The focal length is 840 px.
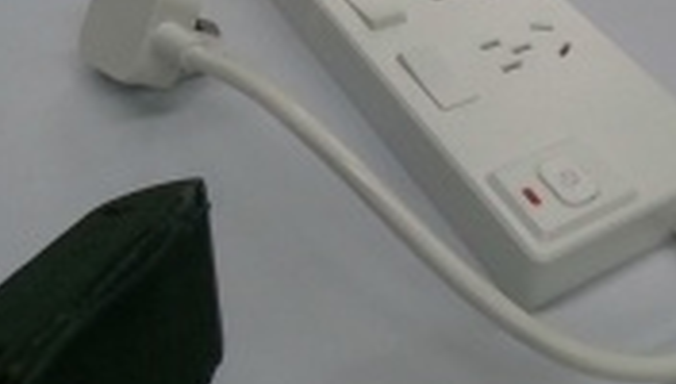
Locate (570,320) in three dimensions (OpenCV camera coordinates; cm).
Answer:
(6.9, 3.8, 24.1)

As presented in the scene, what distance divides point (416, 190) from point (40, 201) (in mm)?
113

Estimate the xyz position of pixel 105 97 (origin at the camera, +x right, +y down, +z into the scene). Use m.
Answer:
(-0.076, -0.032, 0.298)

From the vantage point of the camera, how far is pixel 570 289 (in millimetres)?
248

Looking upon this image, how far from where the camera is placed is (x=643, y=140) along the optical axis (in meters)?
0.256

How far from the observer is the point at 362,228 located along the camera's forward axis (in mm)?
262

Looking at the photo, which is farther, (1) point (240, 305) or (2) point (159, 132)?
(2) point (159, 132)

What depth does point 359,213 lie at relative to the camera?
26.6 cm

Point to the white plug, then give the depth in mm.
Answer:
[124,24], 281 mm

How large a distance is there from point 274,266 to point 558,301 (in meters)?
0.085

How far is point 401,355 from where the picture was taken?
0.765ft

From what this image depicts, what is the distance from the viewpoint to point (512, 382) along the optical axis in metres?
0.227

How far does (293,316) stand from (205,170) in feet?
0.205

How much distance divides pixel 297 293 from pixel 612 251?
0.094 meters

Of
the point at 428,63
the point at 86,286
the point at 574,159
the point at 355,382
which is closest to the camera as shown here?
the point at 86,286

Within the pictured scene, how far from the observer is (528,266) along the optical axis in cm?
22.9

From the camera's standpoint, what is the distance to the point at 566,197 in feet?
0.775

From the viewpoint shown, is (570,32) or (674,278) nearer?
(674,278)
